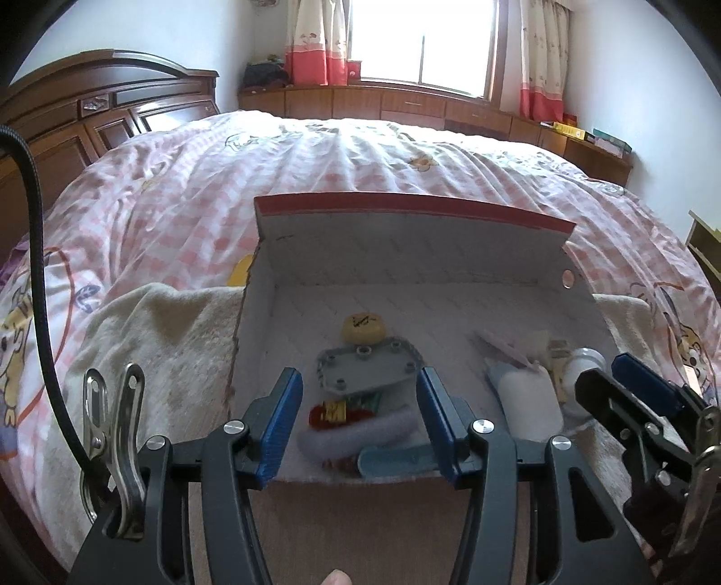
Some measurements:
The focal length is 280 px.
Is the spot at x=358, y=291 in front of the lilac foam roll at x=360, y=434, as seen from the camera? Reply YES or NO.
NO
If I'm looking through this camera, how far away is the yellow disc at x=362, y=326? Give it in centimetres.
Around 19.3cm
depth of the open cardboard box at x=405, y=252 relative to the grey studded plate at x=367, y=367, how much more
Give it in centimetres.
Around 4.7cm
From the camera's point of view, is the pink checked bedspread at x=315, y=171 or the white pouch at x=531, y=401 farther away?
The pink checked bedspread
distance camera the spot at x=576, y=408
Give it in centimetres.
Around 14.4cm
